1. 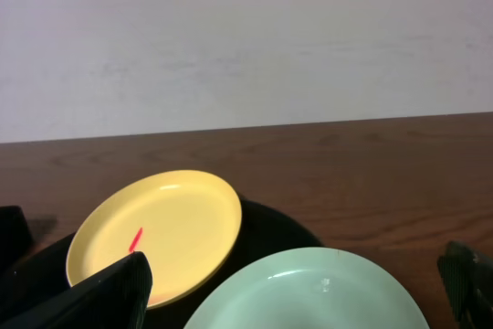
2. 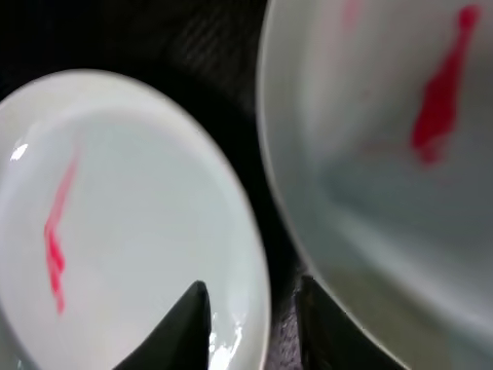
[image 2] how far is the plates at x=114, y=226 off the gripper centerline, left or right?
I'd say 0.062 m left.
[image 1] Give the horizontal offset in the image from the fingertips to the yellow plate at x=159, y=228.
My estimate is 0.151 m left.
